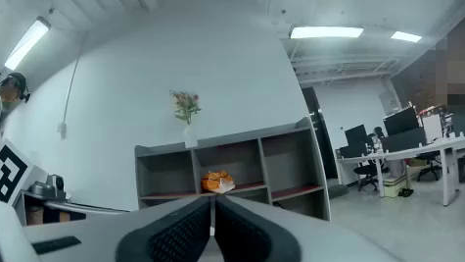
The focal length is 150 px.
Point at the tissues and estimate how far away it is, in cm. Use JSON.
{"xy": [216, 182], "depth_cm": 61.8}
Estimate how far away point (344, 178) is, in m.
2.71
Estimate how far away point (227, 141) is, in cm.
67.4
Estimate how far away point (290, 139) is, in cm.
74.5
